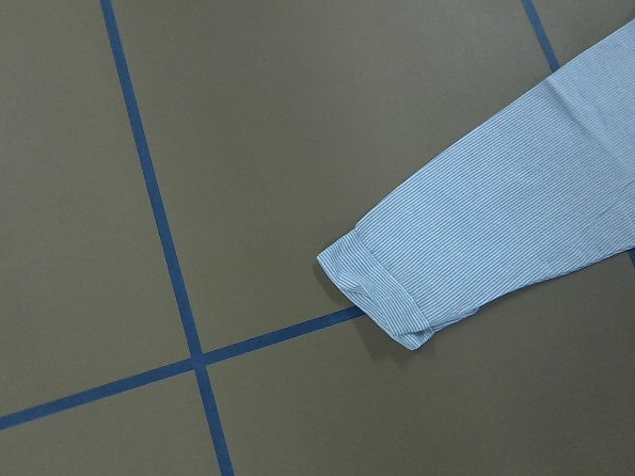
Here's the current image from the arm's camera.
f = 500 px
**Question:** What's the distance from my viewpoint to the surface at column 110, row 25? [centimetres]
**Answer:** 46

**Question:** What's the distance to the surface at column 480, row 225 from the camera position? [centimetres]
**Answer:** 45

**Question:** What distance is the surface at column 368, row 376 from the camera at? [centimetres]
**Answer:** 42

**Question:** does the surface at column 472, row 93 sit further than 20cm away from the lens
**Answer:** yes

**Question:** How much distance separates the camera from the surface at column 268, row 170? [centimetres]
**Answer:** 45

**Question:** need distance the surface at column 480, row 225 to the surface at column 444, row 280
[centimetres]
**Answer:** 6

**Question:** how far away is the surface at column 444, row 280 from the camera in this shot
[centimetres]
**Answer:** 43

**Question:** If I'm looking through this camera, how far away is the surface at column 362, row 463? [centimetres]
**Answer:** 41

